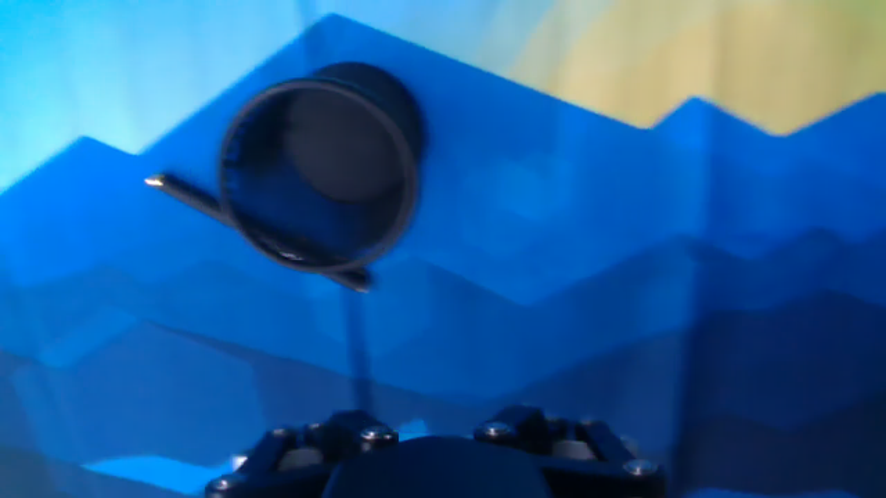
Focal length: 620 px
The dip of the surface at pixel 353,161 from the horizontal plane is 1 deg.
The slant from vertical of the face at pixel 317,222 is 2 deg.
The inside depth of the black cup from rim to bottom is 0.090 m.
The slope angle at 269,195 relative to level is 89 deg.
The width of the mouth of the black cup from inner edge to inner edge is 0.084 m.
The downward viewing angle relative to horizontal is 68 deg.
